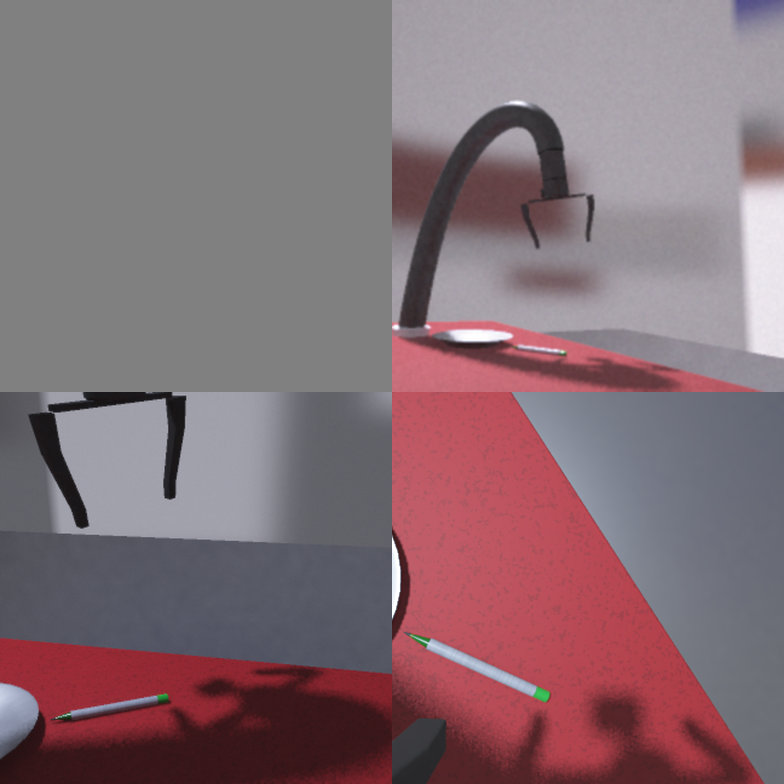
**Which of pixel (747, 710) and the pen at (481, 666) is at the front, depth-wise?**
The pen at (481, 666).

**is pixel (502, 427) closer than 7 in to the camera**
No.

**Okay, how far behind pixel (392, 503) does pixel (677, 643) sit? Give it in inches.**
Approximately 30.0 in.

